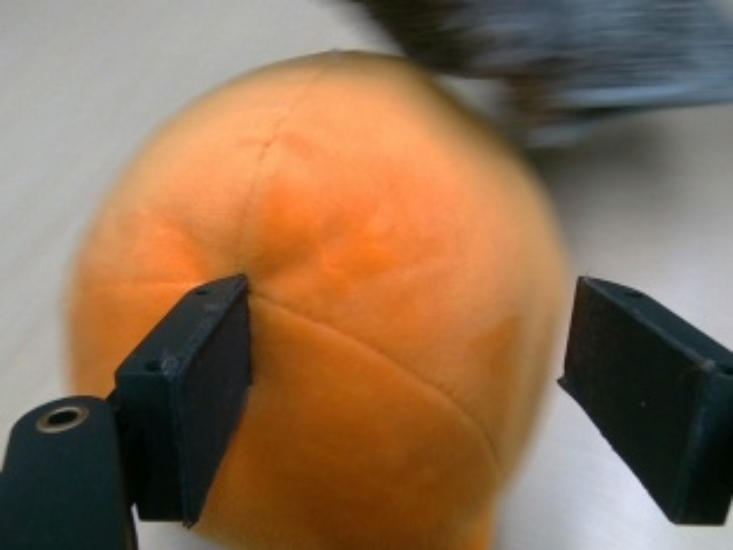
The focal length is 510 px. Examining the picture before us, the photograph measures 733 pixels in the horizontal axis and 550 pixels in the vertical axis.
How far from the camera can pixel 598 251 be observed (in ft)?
0.663

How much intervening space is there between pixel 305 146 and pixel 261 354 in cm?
4.1

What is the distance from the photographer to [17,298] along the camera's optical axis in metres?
0.221

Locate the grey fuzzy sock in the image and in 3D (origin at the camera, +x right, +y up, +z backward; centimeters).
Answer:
(593, 50), at (7.1, 7.0, -15.8)

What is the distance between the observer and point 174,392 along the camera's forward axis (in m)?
0.062

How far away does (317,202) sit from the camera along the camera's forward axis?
0.315ft

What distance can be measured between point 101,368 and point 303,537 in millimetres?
52

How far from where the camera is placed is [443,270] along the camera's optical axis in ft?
0.316

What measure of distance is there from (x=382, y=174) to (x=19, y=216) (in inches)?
9.22

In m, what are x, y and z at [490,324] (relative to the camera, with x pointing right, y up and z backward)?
(0.023, -0.009, -0.096)

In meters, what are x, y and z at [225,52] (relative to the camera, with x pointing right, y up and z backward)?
(-0.089, 0.140, -0.320)

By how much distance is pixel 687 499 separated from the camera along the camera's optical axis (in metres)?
0.068

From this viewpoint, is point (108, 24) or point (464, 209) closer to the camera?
point (464, 209)

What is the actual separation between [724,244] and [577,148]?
7.4 cm

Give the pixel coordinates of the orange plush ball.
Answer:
(322, 312)

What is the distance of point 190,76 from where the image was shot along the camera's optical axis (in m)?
0.309

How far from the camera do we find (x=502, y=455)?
3.93 inches

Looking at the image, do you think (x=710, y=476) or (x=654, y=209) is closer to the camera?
(x=710, y=476)

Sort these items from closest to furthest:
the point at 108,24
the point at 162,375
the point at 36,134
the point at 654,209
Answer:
the point at 162,375 → the point at 654,209 → the point at 36,134 → the point at 108,24
